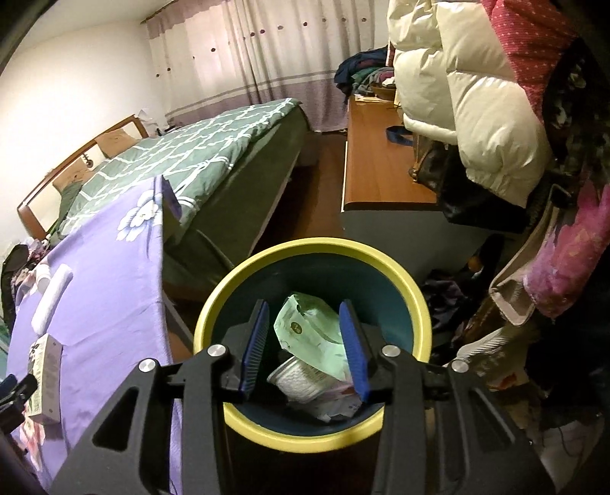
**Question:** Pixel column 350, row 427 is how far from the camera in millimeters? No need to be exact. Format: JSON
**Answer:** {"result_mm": 140}

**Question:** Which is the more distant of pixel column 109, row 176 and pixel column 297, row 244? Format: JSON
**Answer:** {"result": "pixel column 109, row 176"}

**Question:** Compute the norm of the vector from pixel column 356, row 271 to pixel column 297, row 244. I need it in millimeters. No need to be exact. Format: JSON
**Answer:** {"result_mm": 80}

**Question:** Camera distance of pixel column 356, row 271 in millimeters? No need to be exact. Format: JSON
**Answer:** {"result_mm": 280}

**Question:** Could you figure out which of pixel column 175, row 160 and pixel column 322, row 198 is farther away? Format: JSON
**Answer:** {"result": "pixel column 322, row 198"}

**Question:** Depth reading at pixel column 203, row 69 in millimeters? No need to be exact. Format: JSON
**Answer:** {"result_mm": 2178}

